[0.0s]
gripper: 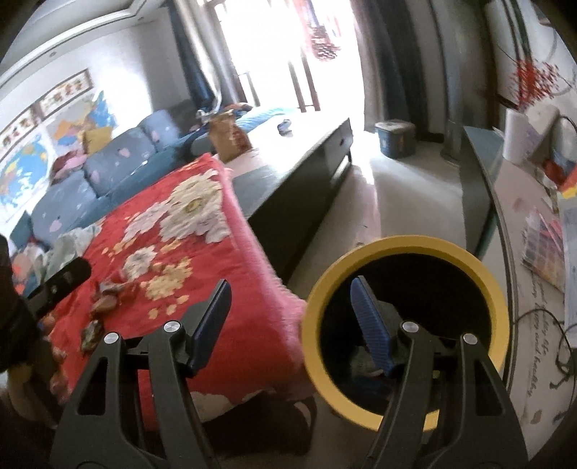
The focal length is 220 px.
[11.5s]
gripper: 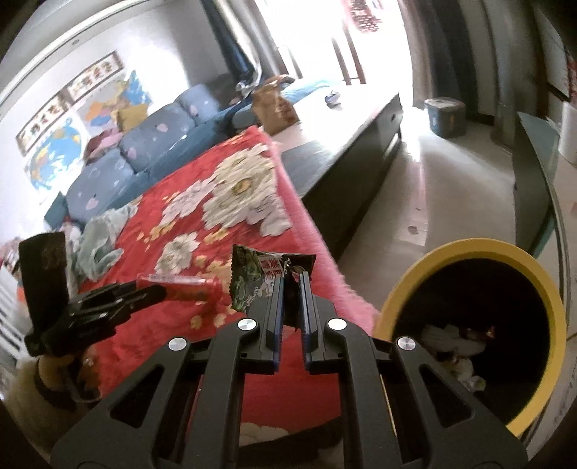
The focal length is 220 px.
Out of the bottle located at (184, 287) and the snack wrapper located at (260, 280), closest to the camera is the snack wrapper.
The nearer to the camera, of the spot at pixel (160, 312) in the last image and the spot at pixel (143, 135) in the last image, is the spot at pixel (160, 312) in the last image.
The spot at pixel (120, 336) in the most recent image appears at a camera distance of 24.5 centimetres.
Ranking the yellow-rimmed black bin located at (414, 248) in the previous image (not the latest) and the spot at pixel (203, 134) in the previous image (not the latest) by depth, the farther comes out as the spot at pixel (203, 134) in the previous image (not the latest).
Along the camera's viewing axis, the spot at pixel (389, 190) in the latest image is 108.7 centimetres out.
